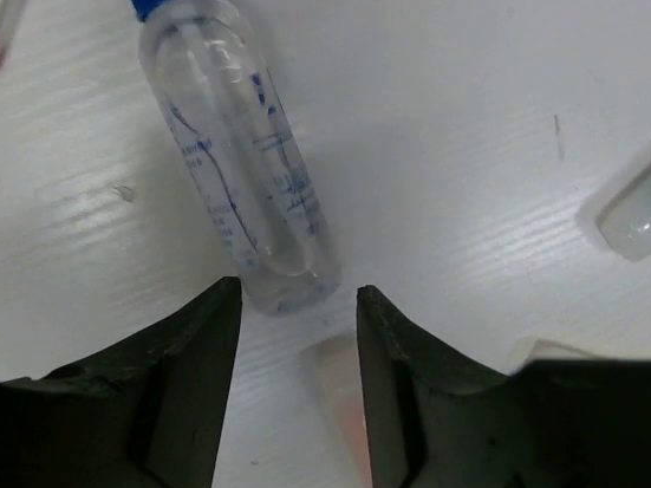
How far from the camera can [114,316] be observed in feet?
0.52

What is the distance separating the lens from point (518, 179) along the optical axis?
17.3cm

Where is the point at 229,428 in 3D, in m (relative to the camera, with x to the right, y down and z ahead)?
(-0.037, 0.071, 0.177)

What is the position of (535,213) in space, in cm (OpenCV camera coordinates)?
(8.0, -1.2, 17.8)

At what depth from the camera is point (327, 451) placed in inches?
7.43

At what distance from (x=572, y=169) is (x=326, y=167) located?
0.10 m

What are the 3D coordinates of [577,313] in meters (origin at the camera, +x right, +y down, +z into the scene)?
(0.105, 0.029, 0.195)

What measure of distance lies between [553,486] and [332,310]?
0.460ft

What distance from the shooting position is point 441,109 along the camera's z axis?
6.31 inches

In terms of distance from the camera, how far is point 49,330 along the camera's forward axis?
0.15 metres

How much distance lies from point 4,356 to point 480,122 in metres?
0.18

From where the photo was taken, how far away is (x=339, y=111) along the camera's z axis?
0.15 metres

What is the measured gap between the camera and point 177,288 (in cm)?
15.9

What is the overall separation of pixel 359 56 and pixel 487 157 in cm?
5.9

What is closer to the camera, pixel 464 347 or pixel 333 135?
pixel 333 135

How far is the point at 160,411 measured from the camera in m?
0.07

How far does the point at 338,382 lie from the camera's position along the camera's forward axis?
0.18 meters

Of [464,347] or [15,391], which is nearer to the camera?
[15,391]

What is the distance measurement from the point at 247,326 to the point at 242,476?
0.07 metres

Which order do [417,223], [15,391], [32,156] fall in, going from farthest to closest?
[417,223]
[32,156]
[15,391]

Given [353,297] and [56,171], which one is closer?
[56,171]

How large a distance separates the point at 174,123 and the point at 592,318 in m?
0.18

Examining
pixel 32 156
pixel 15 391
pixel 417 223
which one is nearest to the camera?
pixel 15 391
